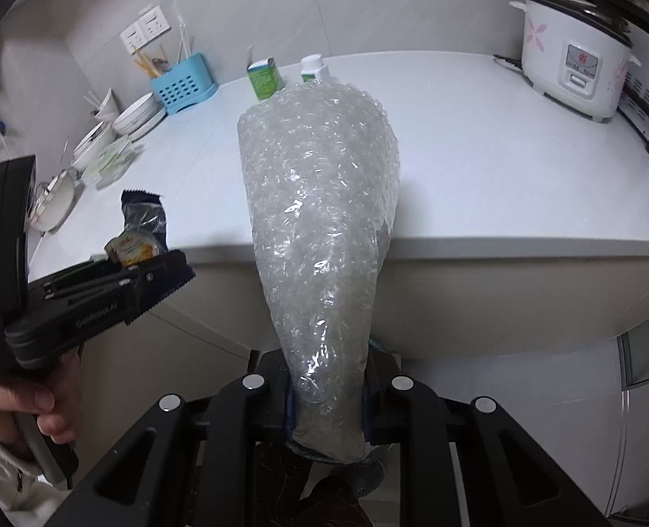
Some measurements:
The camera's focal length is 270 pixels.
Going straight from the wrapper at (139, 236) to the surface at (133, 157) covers 53.2 cm.
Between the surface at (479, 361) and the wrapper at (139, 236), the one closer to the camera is the wrapper at (139, 236).
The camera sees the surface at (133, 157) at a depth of 51.4 cm.
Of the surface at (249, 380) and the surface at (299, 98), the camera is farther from the surface at (299, 98).
